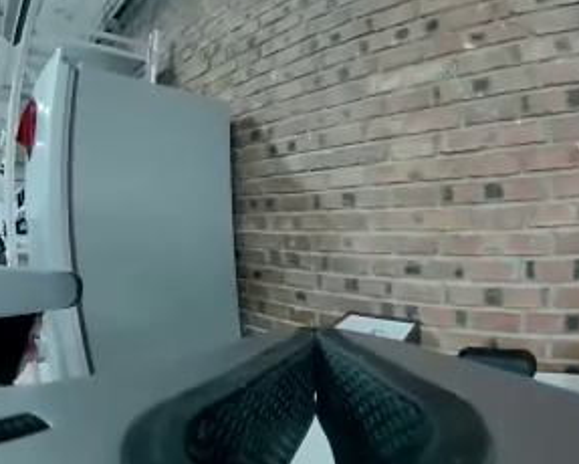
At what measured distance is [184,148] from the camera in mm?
839

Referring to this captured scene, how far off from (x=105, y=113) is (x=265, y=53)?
556 mm

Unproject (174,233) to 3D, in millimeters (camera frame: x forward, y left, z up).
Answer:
(834, 320, -8)

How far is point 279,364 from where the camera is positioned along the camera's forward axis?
0.304 feet

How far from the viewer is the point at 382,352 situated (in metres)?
0.096

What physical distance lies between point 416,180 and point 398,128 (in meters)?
0.138

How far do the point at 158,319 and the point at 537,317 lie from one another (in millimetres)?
916

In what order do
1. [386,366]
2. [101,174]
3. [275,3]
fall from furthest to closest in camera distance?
[275,3]
[101,174]
[386,366]

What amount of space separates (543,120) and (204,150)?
0.890 metres

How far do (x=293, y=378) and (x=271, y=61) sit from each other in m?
1.012

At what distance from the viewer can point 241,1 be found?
0.966 meters

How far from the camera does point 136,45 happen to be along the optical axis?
4.048 feet

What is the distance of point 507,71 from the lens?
499 mm

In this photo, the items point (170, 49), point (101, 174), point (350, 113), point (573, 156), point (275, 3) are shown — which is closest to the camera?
point (573, 156)

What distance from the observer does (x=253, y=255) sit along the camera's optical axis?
105.6 cm

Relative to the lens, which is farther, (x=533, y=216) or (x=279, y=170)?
(x=279, y=170)

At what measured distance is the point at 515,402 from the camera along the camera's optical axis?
0.195 ft

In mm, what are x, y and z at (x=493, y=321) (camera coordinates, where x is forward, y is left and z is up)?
(602, -450, -217)

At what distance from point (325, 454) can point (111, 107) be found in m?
0.856

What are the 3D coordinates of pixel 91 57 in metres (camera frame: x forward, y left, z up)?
(1.158, 0.952, 0.775)

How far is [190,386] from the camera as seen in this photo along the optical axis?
0.238ft

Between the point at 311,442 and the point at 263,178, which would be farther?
the point at 263,178

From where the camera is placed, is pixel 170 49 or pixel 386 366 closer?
pixel 386 366
